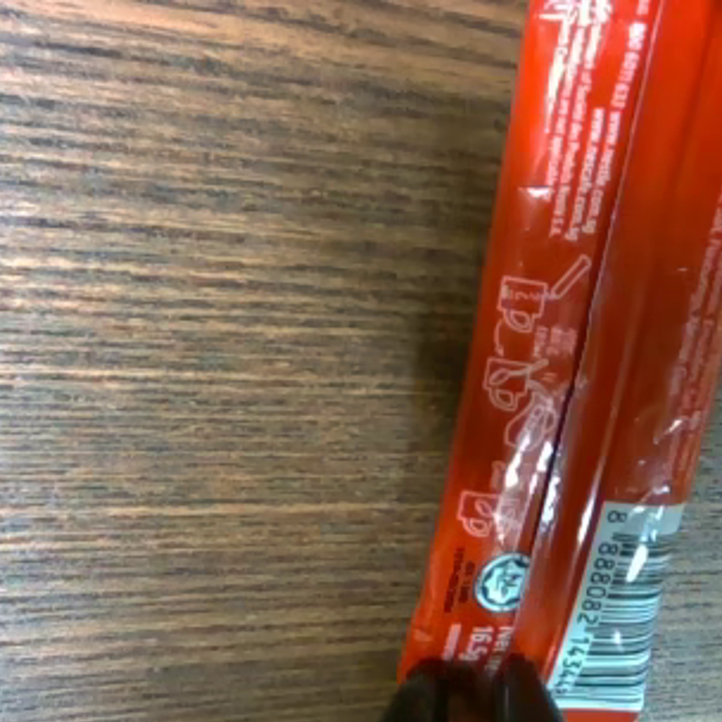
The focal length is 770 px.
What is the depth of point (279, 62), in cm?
7.4
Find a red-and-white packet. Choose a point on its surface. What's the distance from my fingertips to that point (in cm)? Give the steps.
Where the fingertips would meet: pixel (467, 702), depth ≈ 9.5 cm
Red-and-white packet: pixel (654, 74), depth ≈ 7.8 cm
Forward = object depth - fingertip depth = 7.8 - 9.5 = -1.7 cm
Right of the fingertips ≈ 1.9 cm
Down from the fingertips ≈ -7.0 cm
Straight-line distance = √(forward² + right² + down²) = √((-1.7)² + 1.9² + (-7.0)²) = 7.4 cm
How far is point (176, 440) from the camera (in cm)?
8.1
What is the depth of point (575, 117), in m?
0.079
